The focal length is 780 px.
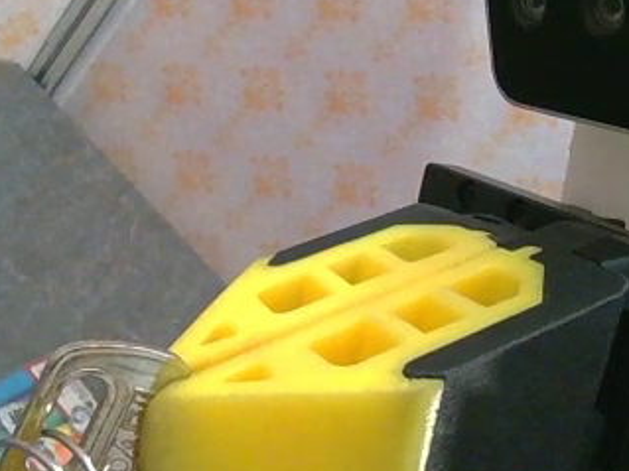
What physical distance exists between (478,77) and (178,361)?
683mm

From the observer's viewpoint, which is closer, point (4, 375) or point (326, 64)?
point (4, 375)

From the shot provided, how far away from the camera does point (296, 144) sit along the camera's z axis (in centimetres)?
82.4

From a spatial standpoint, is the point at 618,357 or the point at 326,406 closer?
the point at 326,406

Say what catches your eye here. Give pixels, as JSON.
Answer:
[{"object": "silver key", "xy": [93, 389]}]

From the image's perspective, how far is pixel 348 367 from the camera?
0.335ft

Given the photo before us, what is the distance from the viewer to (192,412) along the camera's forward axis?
0.102m

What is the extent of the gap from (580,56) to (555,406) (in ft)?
0.205

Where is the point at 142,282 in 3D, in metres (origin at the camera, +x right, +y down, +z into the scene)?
(-0.156, 0.044, 0.727)

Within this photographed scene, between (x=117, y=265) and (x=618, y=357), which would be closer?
(x=618, y=357)

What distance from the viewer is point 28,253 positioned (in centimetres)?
65.3

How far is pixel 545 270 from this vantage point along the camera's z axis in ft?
0.390

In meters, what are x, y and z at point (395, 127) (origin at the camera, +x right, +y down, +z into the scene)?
(0.083, -0.109, 0.782)

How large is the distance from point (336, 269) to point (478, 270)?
24mm

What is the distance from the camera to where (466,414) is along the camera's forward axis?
0.100 meters

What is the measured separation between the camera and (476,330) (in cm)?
10.6

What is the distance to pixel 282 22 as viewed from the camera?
80.4 centimetres

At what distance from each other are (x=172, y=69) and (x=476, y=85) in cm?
33.3
